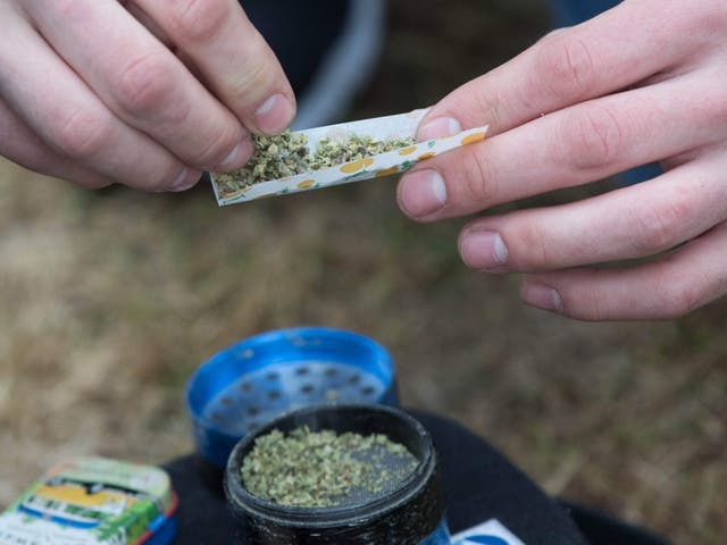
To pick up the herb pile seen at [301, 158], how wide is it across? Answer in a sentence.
The estimated width of the herb pile seen at [301, 158] is 1.1 centimetres.
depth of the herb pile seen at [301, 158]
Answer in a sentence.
Relative to the camera, the herb pile seen at [301, 158] sits at a depth of 38.8 centimetres.
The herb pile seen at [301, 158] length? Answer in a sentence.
Along its longest axis, the herb pile seen at [301, 158] measures 5.3 centimetres.
